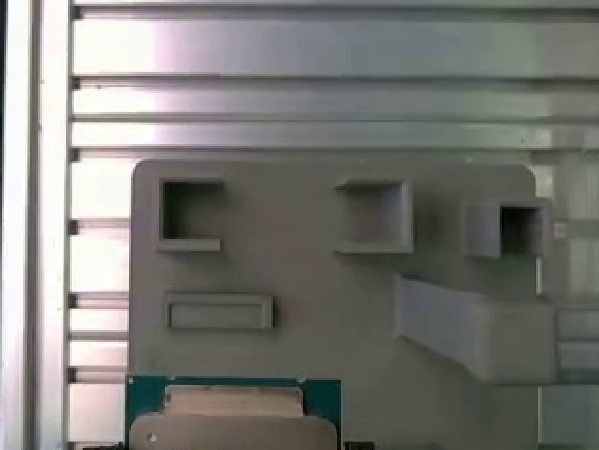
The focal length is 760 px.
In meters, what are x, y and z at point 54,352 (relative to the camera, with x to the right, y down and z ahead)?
(-0.133, 0.069, 0.398)

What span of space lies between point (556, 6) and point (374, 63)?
4.21 inches

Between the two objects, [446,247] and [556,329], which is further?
[446,247]

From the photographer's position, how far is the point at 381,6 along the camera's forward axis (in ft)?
1.391

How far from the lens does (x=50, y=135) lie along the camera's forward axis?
39.9cm

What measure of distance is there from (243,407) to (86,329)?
0.266m

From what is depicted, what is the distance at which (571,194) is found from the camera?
1.433 ft

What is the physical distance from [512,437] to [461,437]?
0.027m

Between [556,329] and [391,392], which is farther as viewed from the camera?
[391,392]

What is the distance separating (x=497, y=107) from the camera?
43.2cm

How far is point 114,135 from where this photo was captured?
404 millimetres

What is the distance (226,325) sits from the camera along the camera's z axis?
15.52 inches

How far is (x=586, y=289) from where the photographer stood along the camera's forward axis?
1.435 ft

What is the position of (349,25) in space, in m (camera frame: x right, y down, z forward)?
(0.027, -0.111, 0.421)

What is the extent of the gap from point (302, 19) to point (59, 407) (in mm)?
250

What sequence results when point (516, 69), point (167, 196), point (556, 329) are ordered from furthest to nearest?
1. point (516, 69)
2. point (167, 196)
3. point (556, 329)

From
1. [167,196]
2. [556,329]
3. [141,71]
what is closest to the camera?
[556,329]

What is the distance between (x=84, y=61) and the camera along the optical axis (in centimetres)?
40.1

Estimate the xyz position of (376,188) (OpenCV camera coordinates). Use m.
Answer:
(0.039, -0.019, 0.399)

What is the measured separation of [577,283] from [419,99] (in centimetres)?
13.1

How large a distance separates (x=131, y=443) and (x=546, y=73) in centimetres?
35.4

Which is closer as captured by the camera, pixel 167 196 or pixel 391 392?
pixel 167 196

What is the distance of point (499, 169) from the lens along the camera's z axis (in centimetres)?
42.6
